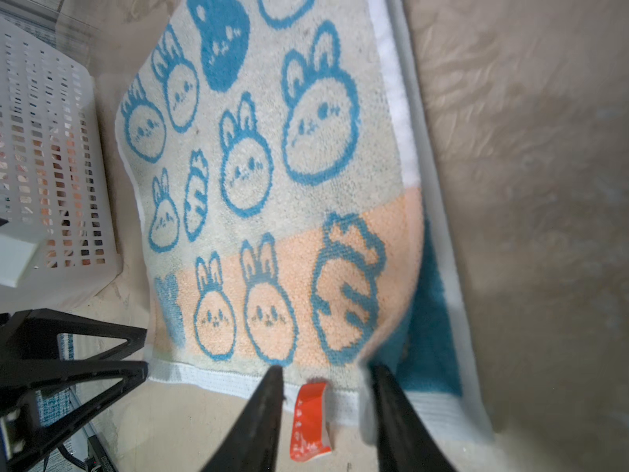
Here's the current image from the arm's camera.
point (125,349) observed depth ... 24.8 centimeters
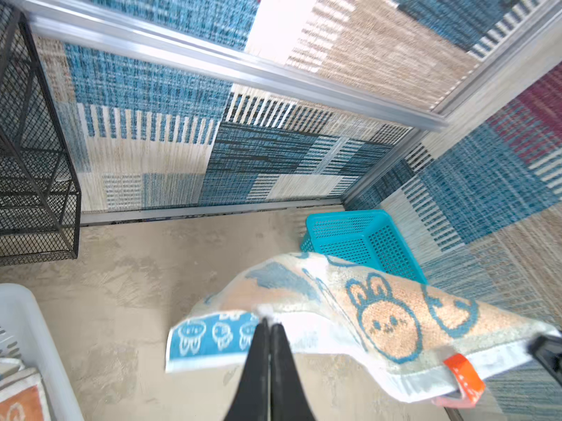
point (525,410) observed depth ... 55.5 centimeters
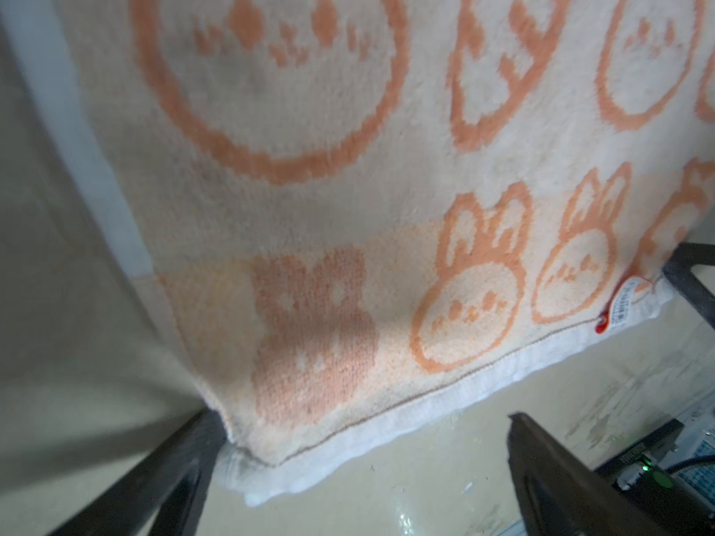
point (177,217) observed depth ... 6.9 centimeters
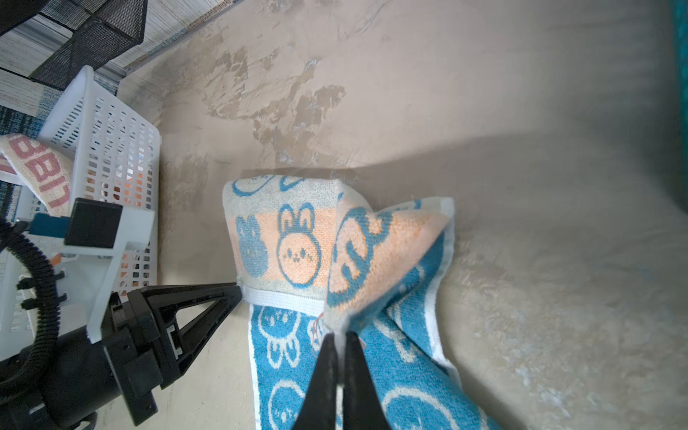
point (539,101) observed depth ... 15.9 centimeters
